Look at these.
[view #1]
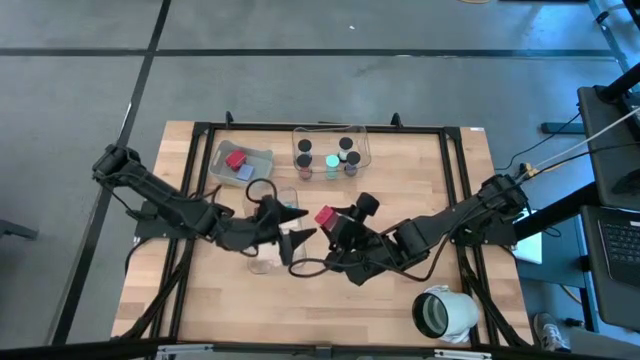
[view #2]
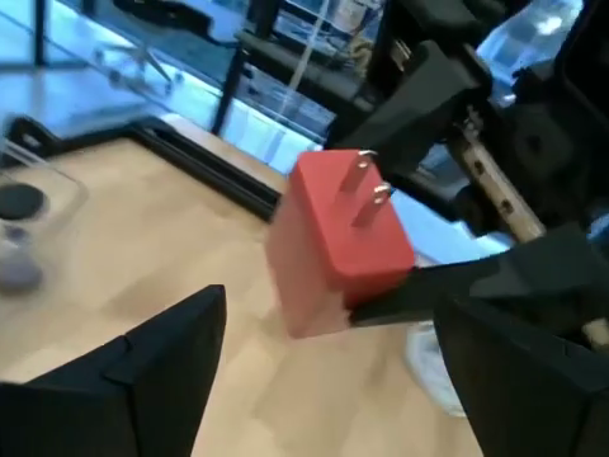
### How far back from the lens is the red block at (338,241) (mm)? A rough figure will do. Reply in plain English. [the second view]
Its depth is about 119mm.

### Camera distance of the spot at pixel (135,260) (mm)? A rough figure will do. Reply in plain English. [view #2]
I'd estimate 486mm.

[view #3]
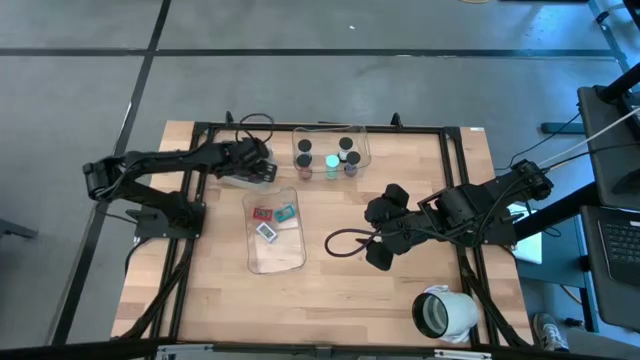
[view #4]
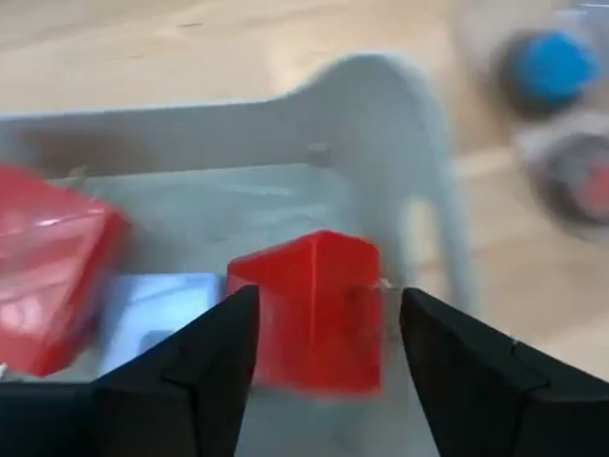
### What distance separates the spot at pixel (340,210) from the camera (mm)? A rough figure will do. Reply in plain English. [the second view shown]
Approximately 125mm.

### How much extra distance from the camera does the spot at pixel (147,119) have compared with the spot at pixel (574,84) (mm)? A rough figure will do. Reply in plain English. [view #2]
584mm.

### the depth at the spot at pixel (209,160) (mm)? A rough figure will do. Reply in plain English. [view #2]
Somewhere near 725mm.

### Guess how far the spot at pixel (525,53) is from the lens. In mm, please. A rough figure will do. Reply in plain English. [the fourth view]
About 209mm.

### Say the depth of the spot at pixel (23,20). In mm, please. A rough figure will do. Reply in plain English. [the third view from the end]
3095mm or so.

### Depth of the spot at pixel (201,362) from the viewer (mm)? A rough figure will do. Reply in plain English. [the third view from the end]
The camera is 87mm from the spot at pixel (201,362).

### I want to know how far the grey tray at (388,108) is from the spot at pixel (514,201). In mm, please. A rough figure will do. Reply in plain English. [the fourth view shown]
Best guess: 103mm.

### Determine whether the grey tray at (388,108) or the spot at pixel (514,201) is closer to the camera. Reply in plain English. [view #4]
Going with the grey tray at (388,108).

